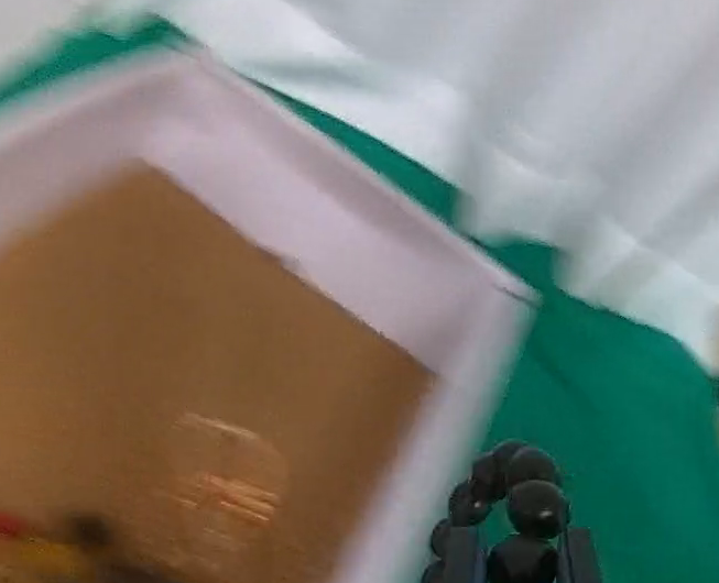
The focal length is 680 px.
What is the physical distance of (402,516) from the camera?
0.942ft

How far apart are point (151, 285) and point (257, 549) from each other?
189mm

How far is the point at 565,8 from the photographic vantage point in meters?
0.567

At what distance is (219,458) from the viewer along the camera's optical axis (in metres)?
0.379

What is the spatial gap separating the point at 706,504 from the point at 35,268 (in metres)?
0.592

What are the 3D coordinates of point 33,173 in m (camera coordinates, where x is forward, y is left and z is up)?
(0.400, 0.212, 0.080)

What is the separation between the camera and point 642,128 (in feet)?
2.010

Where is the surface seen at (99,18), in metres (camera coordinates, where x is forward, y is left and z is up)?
(0.648, 0.286, 0.290)

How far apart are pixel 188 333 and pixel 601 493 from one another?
13.38 inches

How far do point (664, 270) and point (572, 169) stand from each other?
14.9cm

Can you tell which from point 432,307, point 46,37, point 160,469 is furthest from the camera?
point 46,37

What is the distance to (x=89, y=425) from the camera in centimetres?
35.5

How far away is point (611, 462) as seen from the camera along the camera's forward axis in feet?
1.764

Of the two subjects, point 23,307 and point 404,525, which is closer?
point 404,525

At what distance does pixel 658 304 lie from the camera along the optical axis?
0.697m

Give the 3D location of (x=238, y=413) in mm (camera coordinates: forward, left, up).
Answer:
(408, 75, -71)

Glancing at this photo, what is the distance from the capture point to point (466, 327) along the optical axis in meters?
0.479

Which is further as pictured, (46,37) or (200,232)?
(46,37)

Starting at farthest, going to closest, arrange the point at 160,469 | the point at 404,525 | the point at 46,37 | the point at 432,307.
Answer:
the point at 46,37, the point at 432,307, the point at 160,469, the point at 404,525

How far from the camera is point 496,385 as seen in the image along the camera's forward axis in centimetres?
54.1

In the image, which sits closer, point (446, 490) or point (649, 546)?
point (446, 490)

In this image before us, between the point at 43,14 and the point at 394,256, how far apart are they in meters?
0.486

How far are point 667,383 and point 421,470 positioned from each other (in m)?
0.458
